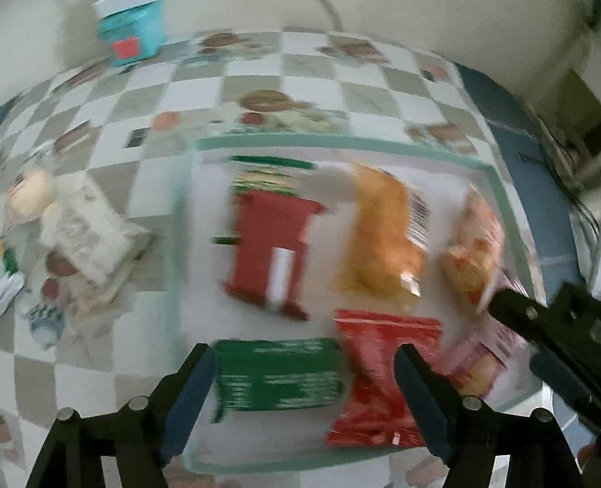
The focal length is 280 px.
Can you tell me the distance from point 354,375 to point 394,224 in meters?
0.097

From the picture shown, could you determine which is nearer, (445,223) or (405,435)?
(405,435)

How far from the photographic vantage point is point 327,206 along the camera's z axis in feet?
0.705

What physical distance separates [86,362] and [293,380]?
0.524 ft

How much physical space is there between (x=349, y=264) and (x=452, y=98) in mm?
317

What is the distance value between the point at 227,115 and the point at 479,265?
25.6 cm

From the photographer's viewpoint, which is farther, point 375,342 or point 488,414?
point 375,342

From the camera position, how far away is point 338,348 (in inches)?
6.01

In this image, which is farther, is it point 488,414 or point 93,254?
point 93,254

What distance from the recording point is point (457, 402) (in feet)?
0.211

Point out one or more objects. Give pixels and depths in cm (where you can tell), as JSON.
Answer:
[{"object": "red packet", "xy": [383, 384], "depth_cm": 13.3}, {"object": "green packet", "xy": [277, 377], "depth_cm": 14.1}, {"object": "red-and-white packet", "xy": [270, 249], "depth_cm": 15.5}, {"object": "teal power strip", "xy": [131, 32]}, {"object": "orange packet", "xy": [388, 235], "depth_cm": 16.6}]

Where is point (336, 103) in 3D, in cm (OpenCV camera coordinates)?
(3.8, -15.2, 26.9)

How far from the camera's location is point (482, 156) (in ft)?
0.907

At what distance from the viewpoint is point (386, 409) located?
128mm

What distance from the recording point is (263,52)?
0.981 ft

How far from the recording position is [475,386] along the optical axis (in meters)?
0.145

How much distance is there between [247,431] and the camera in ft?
0.484

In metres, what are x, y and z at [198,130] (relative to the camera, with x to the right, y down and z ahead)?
(-0.096, -0.110, 0.235)
